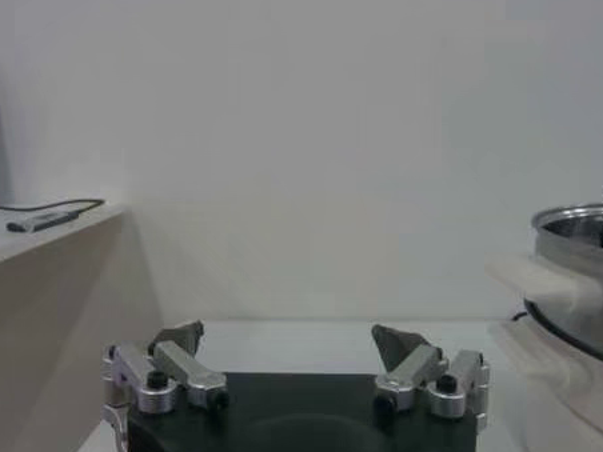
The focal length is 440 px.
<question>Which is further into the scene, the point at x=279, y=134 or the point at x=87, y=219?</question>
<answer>The point at x=279, y=134.</answer>
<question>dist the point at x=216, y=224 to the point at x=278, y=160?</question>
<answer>About 0.142m.</answer>
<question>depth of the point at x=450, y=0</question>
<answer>About 0.641m.</answer>
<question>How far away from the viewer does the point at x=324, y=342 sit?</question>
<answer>About 0.628m.</answer>
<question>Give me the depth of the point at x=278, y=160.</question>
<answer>About 0.683m.</answer>
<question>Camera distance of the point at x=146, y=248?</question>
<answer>About 0.714m.</answer>
